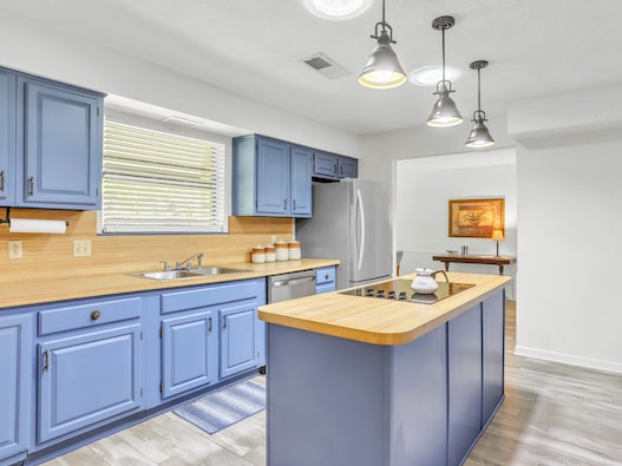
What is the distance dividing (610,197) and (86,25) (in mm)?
4077

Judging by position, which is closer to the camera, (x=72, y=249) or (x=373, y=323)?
(x=373, y=323)

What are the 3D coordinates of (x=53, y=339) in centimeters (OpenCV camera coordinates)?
(-133, 55, 213)

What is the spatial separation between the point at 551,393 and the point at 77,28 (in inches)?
157

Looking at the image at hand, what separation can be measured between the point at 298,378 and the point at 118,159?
91.4 inches

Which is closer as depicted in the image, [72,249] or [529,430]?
[529,430]

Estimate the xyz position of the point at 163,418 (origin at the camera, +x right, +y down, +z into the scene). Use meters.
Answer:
(-0.93, 1.18, 2.59)

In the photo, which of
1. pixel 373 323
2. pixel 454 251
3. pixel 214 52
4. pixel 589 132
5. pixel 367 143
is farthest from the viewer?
pixel 454 251

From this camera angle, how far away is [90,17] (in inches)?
89.5

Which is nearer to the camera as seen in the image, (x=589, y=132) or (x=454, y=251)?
(x=589, y=132)

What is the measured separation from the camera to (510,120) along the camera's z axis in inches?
139

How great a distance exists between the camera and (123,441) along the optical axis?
2.32m

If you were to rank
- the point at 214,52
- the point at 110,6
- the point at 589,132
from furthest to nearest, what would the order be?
the point at 589,132, the point at 214,52, the point at 110,6

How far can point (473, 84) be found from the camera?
3165 millimetres

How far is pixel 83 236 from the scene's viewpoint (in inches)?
113

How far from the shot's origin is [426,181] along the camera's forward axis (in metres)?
7.71

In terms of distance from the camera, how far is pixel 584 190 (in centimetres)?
341

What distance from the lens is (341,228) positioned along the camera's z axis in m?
4.25

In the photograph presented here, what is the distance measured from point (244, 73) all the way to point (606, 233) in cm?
329

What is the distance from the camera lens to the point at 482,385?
2.31 meters

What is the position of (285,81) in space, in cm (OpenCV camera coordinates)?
(-20, -122, 321)

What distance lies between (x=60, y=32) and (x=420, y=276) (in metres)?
2.56

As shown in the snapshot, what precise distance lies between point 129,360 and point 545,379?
3102 mm
